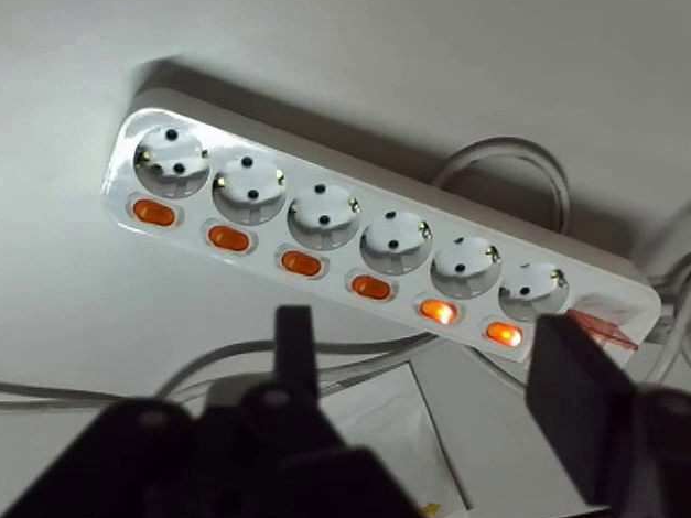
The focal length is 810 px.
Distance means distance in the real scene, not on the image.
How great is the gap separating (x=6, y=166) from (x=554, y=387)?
0.370 metres

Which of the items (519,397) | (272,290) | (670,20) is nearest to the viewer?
(670,20)

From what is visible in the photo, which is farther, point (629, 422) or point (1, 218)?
point (1, 218)

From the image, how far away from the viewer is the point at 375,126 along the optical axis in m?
0.455

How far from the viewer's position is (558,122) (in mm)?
468

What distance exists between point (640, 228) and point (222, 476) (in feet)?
1.457

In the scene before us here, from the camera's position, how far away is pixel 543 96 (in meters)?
0.460

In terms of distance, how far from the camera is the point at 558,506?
621 millimetres

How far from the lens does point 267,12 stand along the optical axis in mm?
417

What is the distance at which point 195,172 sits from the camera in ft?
1.401

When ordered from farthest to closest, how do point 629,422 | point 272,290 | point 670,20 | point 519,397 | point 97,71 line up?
1. point 519,397
2. point 272,290
3. point 670,20
4. point 97,71
5. point 629,422

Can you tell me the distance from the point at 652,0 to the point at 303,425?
0.398 m

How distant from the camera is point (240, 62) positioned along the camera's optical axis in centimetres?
42.7

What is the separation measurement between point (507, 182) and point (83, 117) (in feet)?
0.799

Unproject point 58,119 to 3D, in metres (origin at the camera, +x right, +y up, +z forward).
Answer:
(-0.156, 0.076, 0.430)

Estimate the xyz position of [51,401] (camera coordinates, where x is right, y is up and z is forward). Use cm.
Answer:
(-19.2, -9.3, 51.4)

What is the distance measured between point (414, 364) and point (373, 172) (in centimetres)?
15.6

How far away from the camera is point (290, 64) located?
431 millimetres

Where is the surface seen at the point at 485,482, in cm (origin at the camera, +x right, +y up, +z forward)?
(10.1, -16.3, 59.8)

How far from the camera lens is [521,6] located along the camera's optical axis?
43.3 cm

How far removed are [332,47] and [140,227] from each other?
14.0 centimetres

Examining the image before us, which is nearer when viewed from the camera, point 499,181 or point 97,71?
point 97,71

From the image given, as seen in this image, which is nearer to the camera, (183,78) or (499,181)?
(183,78)
